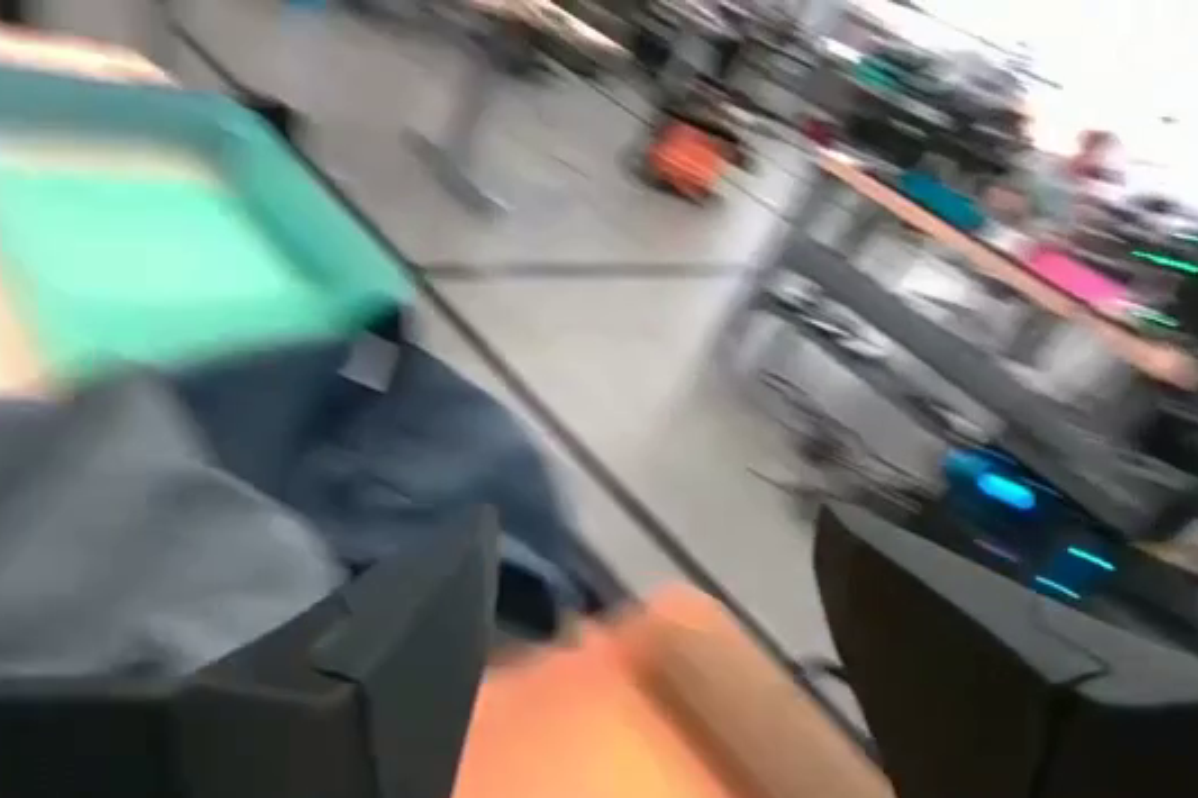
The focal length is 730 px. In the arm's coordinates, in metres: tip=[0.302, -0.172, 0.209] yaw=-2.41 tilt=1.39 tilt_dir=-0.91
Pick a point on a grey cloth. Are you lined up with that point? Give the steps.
Grey cloth: pixel (70, 554)
Where the gripper would land, going straight down: below the picture
Gap right in the picture ~ -0.129 m
Gap up in the picture ~ 0.087 m
Picture right, in the arm's axes = (cos(yaw), sin(yaw)) = (cos(-2.41), sin(-2.41)) = (-0.744, -0.668)
Picture up, in the arm's axes = (-sin(yaw), cos(yaw)) = (0.668, -0.744)
Move = gap right * picture right + gap up * picture up = -0.129 * (-0.744, -0.668) + 0.087 * (0.668, -0.744) = (0.154, 0.021) m
New position = tip + move = (0.302, -0.172) + (0.154, 0.021) = (0.456, -0.151) m
Length of the move = sqrt(0.154**2 + 0.021**2) = 0.155 m
Lined up (within 0.02 m)? 0.155 >= 0.02, so no
